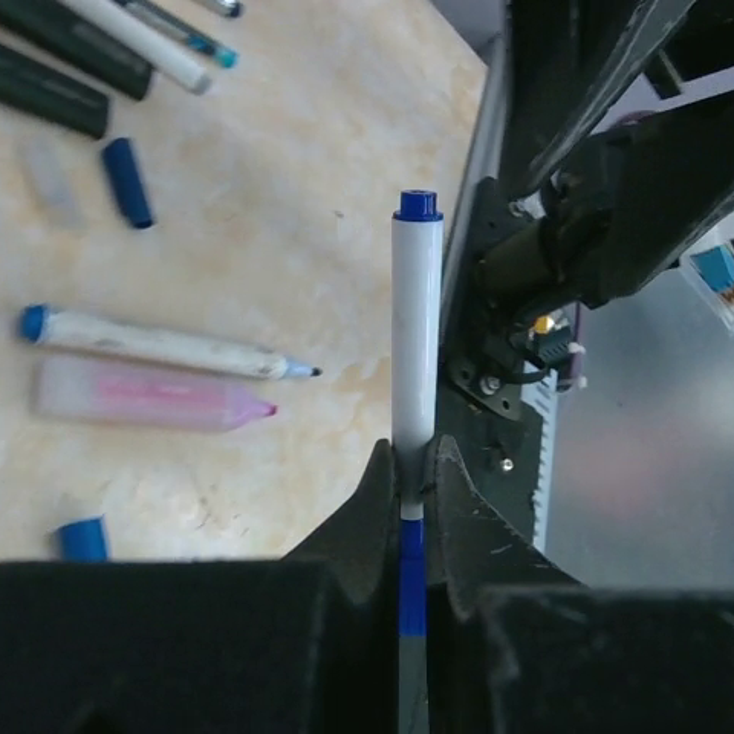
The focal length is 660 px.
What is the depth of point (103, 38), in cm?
30.6
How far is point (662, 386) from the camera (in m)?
0.645
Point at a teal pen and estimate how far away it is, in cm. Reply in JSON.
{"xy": [211, 45], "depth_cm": 36.2}
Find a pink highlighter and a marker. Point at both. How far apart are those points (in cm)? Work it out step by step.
Pink highlighter: pixel (90, 389), depth ≈ 25.4 cm
Marker: pixel (68, 329), depth ≈ 25.4 cm
Gap across the image ≈ 2.5 cm
Depth gap = 25.4 - 25.4 = 0.0 cm
Distance = √(gap across the image² + depth gap²) = √(2.5² + 0.0²) = 2.5 cm
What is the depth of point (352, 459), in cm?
35.3
